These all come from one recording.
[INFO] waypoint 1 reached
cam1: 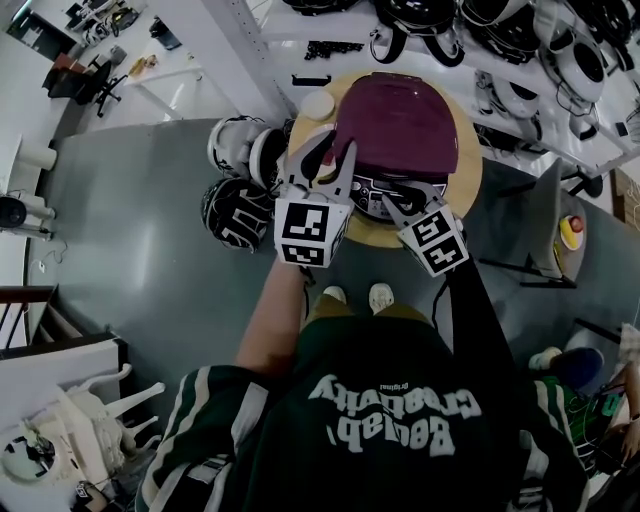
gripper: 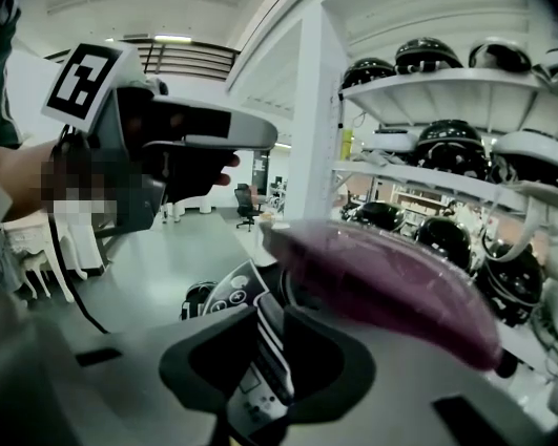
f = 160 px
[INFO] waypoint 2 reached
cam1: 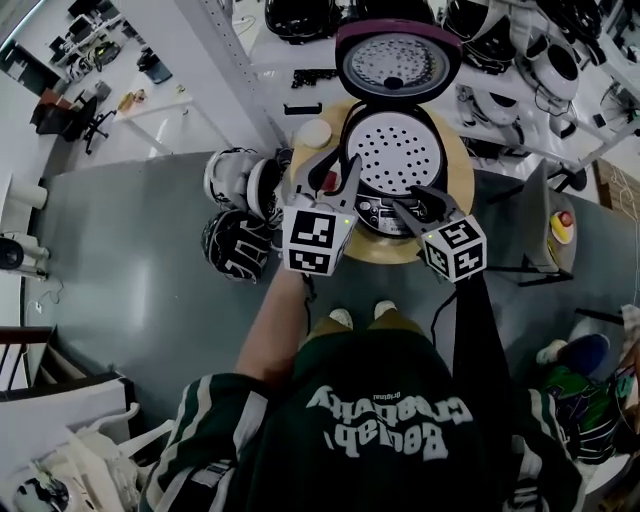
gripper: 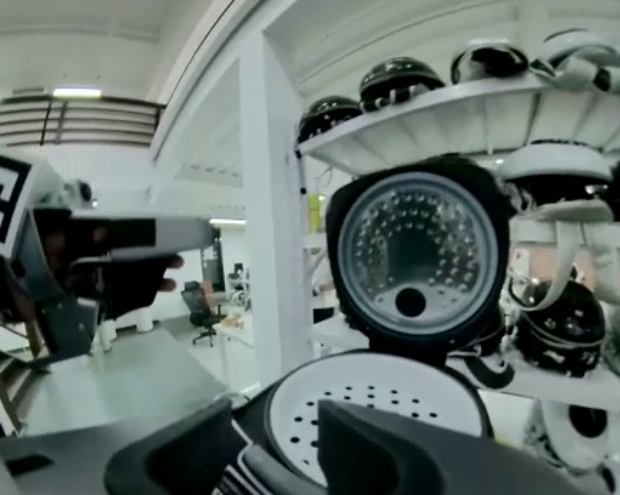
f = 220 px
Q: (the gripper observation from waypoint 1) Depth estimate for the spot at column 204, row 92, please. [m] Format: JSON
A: {"result_m": 2.3}
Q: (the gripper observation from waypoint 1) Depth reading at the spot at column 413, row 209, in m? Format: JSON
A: {"result_m": 3.9}
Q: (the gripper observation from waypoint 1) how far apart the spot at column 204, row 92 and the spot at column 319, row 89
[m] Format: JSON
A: {"result_m": 2.9}
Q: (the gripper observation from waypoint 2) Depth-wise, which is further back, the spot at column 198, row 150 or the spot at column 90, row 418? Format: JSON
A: {"result": "spot at column 198, row 150"}
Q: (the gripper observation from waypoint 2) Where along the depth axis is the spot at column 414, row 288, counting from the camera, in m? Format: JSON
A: {"result_m": 0.3}
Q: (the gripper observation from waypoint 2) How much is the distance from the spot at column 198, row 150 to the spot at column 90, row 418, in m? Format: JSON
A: {"result_m": 3.2}
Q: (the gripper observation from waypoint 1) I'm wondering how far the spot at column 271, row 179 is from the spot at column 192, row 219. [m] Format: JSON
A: {"result_m": 3.8}
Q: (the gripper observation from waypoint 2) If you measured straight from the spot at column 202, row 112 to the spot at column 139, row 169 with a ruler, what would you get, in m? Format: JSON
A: {"result_m": 1.8}
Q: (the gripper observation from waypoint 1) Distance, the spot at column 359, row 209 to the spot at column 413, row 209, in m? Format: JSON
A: {"result_m": 4.5}
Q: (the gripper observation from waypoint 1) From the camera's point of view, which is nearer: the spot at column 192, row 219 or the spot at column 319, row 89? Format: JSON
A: {"result": "spot at column 319, row 89"}
